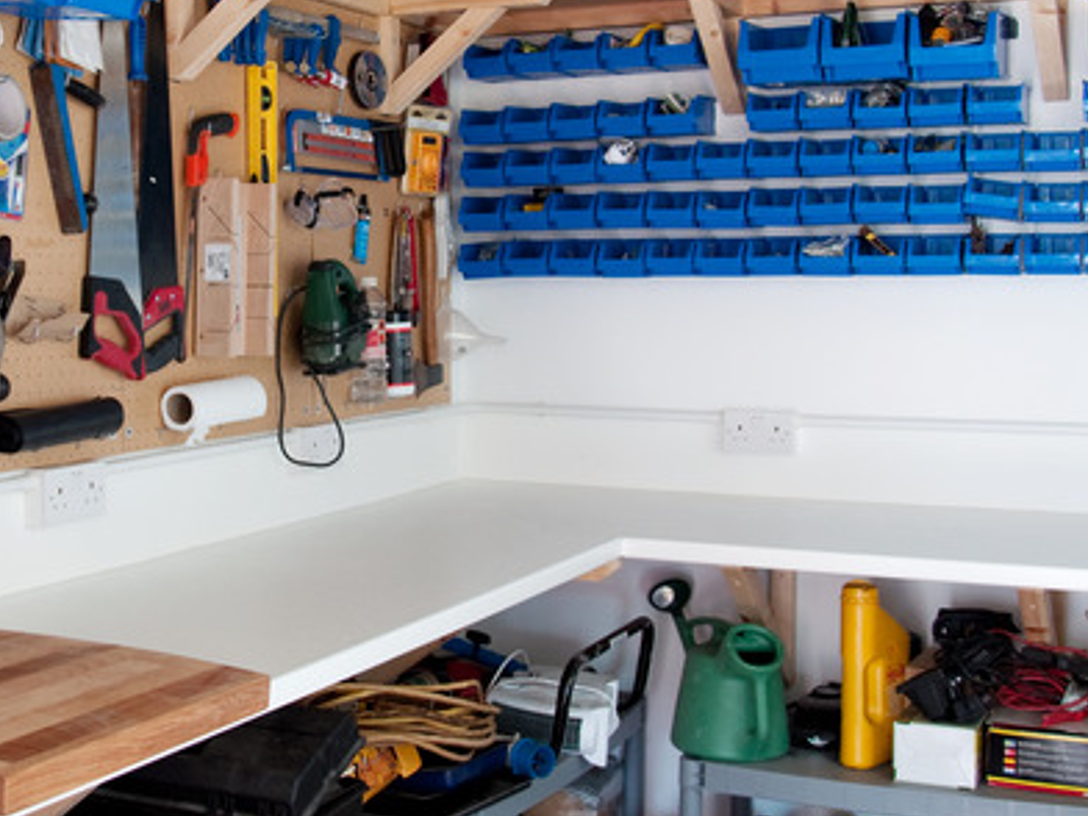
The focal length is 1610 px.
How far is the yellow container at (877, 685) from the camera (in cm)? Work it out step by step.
Edge pixels: (871, 582), (870, 770)
Real span: about 35.4 cm
Apparent span = sqrt((871 - 870)^2 + (770 - 582)^2) = 188 px
Depth = focal length * real span / apparent span = 1610 * 35.4 / 188 = 303.2 cm
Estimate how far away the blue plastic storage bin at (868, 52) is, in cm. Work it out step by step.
Edge pixels: (818, 44), (906, 44)
Real span: about 17.0 cm
Apparent span = 906 - 818 = 88 px
Depth = focal length * real span / apparent span = 1610 * 17.0 / 88 = 311.0 cm
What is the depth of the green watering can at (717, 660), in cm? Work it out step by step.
Edge pixels: (685, 578), (713, 761)
Real span: about 35.6 cm
Apparent span = sqrt((713 - 685)^2 + (761 - 578)^2) = 185 px
Depth = focal length * real span / apparent span = 1610 * 35.6 / 185 = 309.8 cm
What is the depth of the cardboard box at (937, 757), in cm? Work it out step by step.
Edge pixels: (893, 753), (982, 753)
Real span: about 16.1 cm
Apparent span = 982 - 893 = 89 px
Depth = focal length * real span / apparent span = 1610 * 16.1 / 89 = 291.2 cm
